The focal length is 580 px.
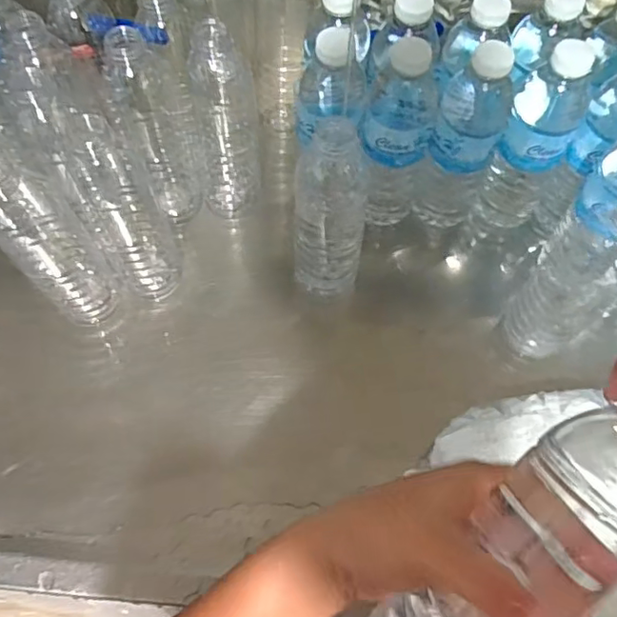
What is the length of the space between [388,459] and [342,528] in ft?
0.86

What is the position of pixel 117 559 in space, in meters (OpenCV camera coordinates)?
(-0.150, 0.197, 0.455)

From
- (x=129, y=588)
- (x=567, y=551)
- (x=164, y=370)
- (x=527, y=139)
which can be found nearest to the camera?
(x=567, y=551)

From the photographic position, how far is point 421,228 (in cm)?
62.0

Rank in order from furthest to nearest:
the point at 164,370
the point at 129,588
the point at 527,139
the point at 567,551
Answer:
the point at 164,370 → the point at 527,139 → the point at 129,588 → the point at 567,551

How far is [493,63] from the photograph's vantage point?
0.44m

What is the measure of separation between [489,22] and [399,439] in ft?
1.20

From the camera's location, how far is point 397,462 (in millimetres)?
523

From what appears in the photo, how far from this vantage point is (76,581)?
1.489 ft

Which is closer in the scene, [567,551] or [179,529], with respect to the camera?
[567,551]

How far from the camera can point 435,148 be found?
20.37 inches

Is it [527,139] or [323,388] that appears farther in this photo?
[323,388]

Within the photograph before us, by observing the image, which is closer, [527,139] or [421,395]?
[527,139]

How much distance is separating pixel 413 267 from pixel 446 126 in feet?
0.59

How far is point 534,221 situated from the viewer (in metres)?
0.62

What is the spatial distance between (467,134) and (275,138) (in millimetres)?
245

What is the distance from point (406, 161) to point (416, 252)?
0.452 feet

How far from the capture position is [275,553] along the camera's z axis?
0.929 feet

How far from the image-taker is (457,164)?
515 mm

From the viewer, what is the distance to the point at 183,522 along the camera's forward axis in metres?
0.47

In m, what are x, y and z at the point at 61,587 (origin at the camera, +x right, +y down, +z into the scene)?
(-0.196, 0.220, 0.458)

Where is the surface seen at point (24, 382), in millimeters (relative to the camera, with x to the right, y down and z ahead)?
(-269, 70, 548)

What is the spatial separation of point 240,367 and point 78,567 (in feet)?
0.71
